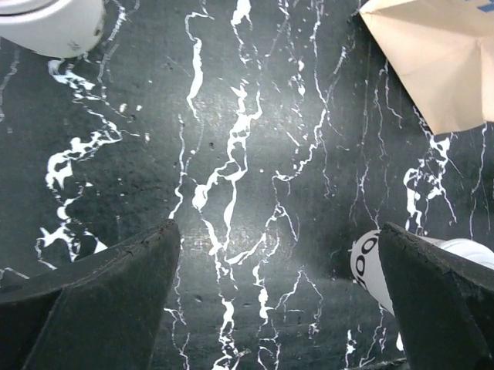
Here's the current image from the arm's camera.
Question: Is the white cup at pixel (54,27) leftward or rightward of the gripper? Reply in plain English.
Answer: Left, as far as I can tell.

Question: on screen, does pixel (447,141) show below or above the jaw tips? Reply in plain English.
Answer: Pixel (447,141) appears above the jaw tips in the photo.

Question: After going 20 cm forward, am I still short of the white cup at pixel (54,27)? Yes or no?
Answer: No.

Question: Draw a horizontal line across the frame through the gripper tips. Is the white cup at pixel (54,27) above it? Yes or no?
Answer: Yes.

